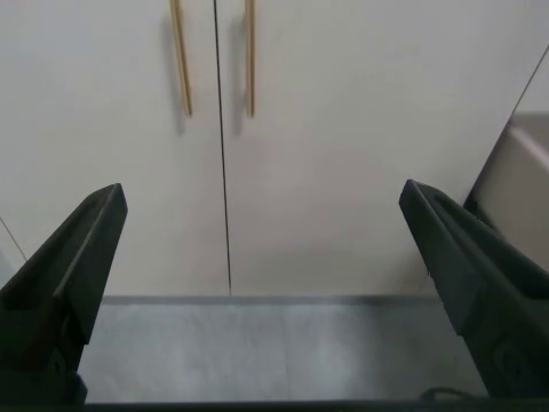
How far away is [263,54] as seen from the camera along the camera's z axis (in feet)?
1.56

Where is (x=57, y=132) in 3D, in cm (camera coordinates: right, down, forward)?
(-31.9, -10.9, 52.0)

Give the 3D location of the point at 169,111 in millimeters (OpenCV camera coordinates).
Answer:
(-148, -133, 515)

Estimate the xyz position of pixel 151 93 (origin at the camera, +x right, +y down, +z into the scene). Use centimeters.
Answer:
(-16.7, -15.3, 49.4)

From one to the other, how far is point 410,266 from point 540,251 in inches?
10.87

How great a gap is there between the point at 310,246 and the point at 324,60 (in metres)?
0.37

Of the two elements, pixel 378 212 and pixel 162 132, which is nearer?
pixel 162 132

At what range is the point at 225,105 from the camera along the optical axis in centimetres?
52.0

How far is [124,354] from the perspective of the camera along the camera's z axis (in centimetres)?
84.5

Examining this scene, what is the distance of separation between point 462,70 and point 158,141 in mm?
429

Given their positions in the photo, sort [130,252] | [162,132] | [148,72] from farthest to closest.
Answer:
1. [130,252]
2. [162,132]
3. [148,72]

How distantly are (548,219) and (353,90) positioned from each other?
313mm

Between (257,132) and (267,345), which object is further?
(267,345)

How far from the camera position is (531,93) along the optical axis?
548mm

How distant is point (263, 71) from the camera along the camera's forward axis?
1.610 feet

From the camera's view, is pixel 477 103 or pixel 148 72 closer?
pixel 148 72

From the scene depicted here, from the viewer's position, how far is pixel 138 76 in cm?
47.6

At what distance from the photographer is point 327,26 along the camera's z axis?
1.505 feet

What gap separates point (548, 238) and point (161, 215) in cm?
58.0

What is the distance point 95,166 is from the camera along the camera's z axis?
22.29 inches

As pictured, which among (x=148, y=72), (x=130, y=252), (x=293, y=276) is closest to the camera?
(x=148, y=72)

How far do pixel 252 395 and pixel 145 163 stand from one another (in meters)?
0.54

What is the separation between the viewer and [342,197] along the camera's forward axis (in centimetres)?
65.5
